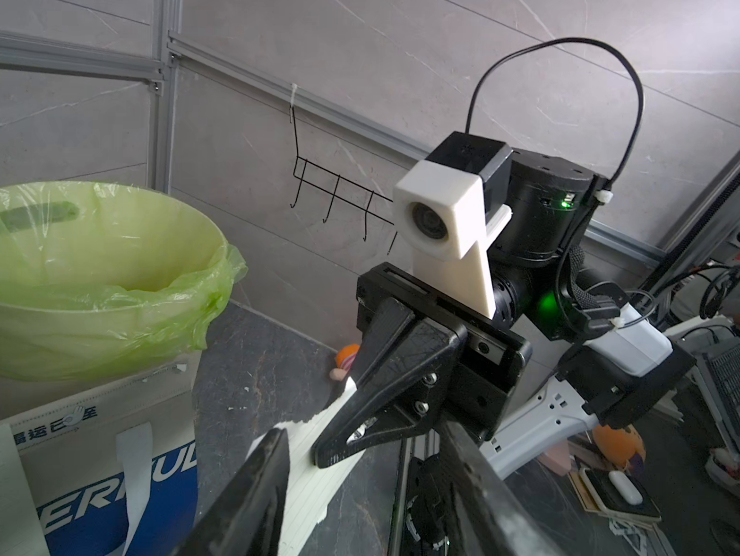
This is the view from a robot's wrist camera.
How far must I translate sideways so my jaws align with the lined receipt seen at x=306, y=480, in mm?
Probably 25 millimeters to the left.
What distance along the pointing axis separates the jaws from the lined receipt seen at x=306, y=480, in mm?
I'd say 23 millimeters.
